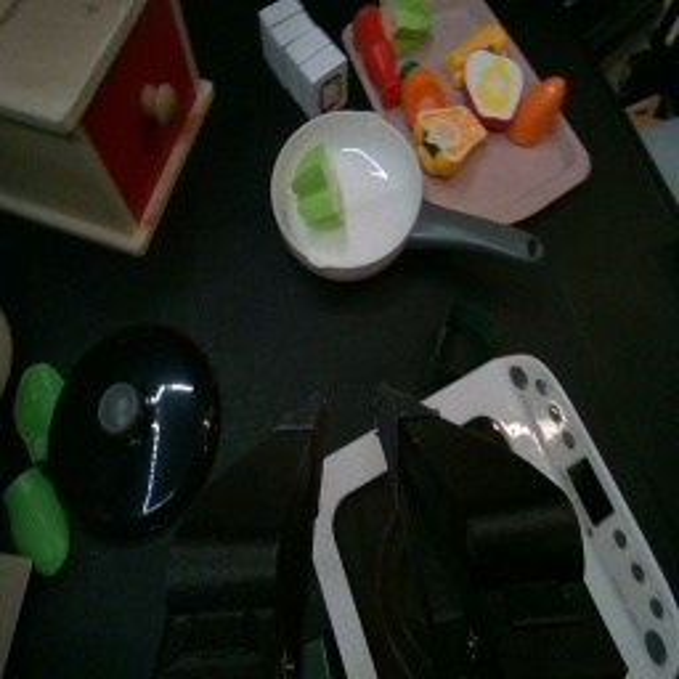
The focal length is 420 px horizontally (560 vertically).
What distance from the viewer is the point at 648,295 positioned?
0.33m

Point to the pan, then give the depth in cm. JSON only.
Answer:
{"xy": [346, 200], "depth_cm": 34.5}

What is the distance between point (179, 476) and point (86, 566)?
73 mm

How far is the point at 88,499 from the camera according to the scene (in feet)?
0.87

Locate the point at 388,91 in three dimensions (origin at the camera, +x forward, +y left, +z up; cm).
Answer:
(38.1, -4.4, 17.3)

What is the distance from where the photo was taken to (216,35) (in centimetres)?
42.2

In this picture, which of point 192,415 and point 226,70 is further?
point 226,70

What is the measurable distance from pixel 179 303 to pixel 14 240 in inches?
6.02

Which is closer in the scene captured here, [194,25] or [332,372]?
[332,372]

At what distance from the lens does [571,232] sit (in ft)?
1.16

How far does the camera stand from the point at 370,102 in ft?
1.30

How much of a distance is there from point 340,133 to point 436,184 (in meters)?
0.09

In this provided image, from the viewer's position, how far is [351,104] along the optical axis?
39.4 cm

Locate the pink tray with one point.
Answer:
[489,147]

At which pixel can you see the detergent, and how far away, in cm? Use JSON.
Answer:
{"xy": [308, 57], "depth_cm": 37.0}

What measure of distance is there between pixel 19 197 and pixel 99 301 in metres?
0.11

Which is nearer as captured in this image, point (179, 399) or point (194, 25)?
point (179, 399)

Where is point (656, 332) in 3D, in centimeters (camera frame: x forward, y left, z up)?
(32.4, -24.8, 0.6)

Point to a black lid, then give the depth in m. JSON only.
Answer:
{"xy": [133, 412], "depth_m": 0.265}

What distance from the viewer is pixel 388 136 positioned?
13.69 inches

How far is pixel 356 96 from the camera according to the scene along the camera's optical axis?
397mm

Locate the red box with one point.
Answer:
(94, 110)
